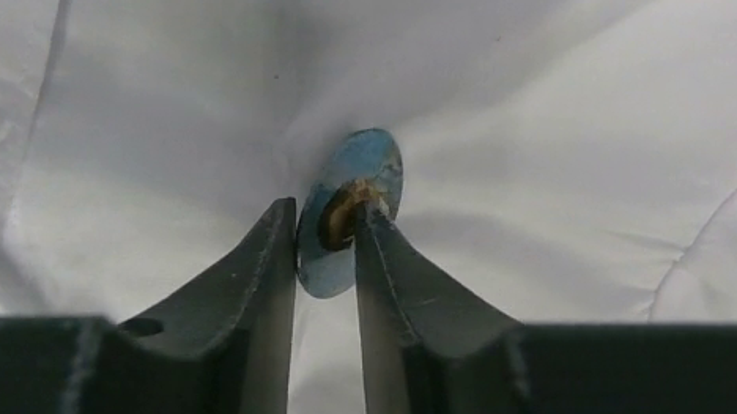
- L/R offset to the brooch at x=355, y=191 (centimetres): right 0.7
